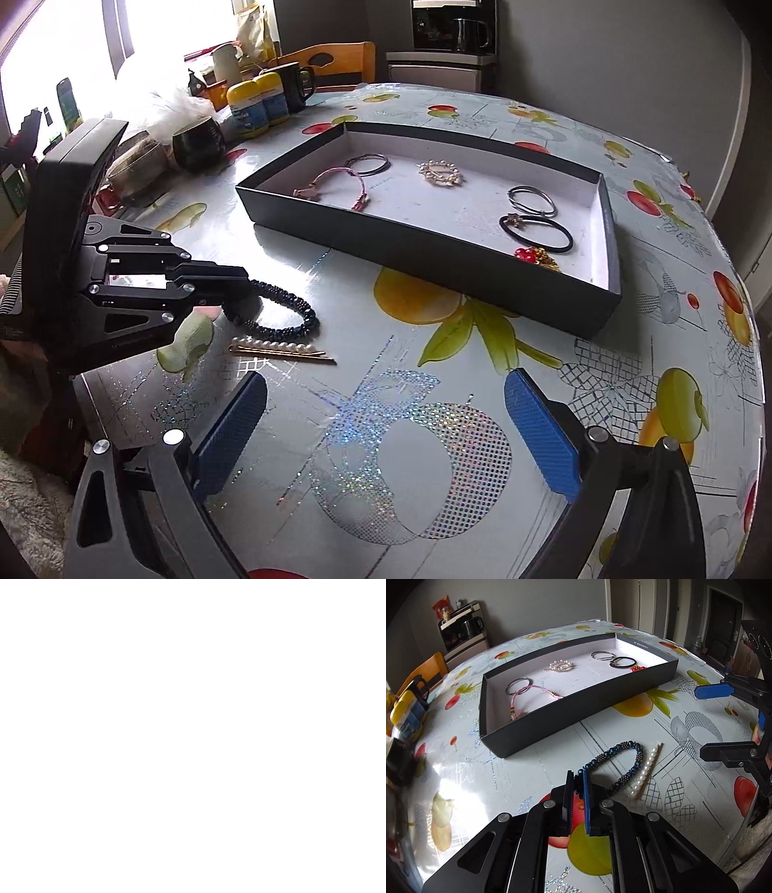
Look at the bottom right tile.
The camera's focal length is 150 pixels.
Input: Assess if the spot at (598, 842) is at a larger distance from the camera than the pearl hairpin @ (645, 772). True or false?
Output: false
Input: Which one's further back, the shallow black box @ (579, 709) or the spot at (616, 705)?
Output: the spot at (616, 705)
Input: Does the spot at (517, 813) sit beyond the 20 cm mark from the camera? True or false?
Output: false
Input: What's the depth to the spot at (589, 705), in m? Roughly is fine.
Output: 0.16 m
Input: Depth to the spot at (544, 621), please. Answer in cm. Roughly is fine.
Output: 106 cm
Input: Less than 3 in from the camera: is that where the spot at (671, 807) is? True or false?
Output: false
